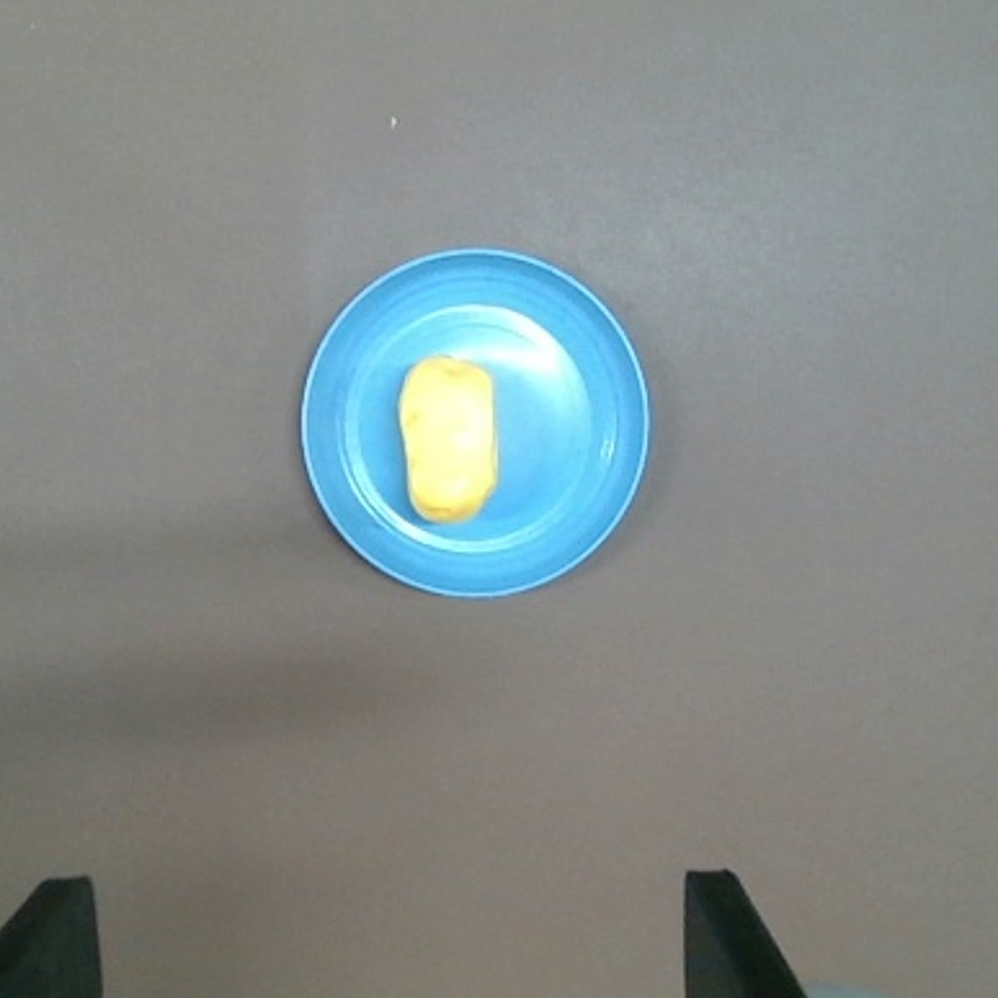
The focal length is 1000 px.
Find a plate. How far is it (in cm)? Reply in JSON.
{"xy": [499, 310], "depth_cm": 57.5}
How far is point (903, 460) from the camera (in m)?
0.59
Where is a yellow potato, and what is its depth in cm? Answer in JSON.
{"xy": [447, 401], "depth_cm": 54.0}
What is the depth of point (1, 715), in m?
0.62
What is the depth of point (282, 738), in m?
0.62
